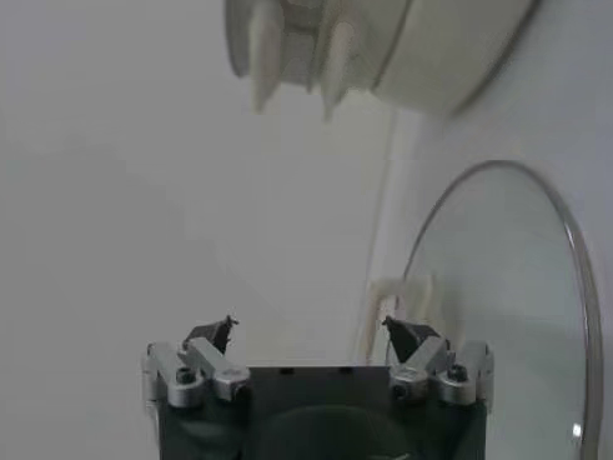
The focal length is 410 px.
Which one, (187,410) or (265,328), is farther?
(265,328)

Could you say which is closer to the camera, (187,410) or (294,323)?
(187,410)

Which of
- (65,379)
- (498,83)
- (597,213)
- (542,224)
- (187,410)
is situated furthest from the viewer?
(65,379)

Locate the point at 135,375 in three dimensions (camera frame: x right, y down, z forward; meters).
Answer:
(-0.261, 0.221, 0.611)

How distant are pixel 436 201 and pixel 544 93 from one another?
0.516ft

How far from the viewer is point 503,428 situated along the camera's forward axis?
9.19 inches

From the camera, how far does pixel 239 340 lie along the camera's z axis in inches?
25.15

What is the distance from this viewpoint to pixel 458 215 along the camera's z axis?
0.345m

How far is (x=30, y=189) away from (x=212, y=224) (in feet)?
0.922

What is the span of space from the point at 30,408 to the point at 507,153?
70.1 centimetres

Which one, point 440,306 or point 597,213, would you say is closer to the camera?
point 597,213

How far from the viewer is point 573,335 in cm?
19.6

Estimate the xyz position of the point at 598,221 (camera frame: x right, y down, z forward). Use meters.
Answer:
(0.135, -0.004, 0.194)

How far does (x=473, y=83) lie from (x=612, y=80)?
13.5 cm

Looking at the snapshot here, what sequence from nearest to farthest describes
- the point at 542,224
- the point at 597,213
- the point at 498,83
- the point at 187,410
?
the point at 187,410
the point at 597,213
the point at 542,224
the point at 498,83

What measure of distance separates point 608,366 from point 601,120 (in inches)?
4.58

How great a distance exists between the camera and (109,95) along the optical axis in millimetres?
628

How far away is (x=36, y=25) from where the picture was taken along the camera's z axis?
61.9cm

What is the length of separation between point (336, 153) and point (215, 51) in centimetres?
25.4

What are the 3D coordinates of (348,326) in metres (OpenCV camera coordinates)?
(0.067, 0.155, 0.664)

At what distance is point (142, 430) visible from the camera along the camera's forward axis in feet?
1.993

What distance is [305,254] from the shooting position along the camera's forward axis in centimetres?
66.0

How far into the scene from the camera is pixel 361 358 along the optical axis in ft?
1.862
